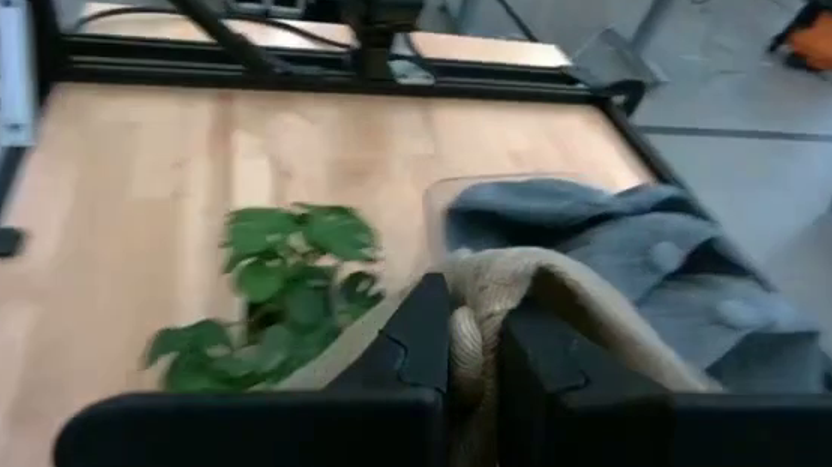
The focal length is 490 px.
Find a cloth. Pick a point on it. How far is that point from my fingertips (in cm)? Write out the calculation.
Where the fingertips would meet: pixel (459, 292), depth ≈ 10.9 cm
Cloth: pixel (639, 231), depth ≈ 26.9 cm
Ahead = object depth − fingertip depth = 26.9 − 10.9 = 16.0 cm
Right of the fingertips ≈ 11.6 cm
Down from the fingertips ≈ -0.6 cm
Total distance = √(ahead² + right² + down²) = √(16.0² + 11.6² + (-0.6)²) = 19.8 cm
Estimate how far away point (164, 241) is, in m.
0.42
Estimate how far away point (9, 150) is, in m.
0.46
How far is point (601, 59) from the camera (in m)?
2.97
